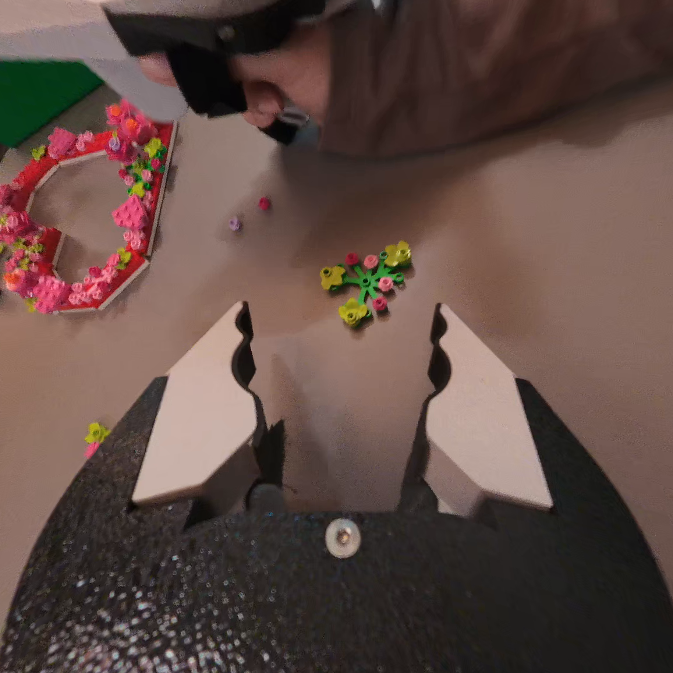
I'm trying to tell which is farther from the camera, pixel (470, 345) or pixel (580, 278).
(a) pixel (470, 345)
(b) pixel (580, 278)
(b)
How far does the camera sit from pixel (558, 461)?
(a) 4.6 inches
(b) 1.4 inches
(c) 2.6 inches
(c)
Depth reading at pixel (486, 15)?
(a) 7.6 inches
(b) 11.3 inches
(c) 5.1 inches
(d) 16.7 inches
(c)
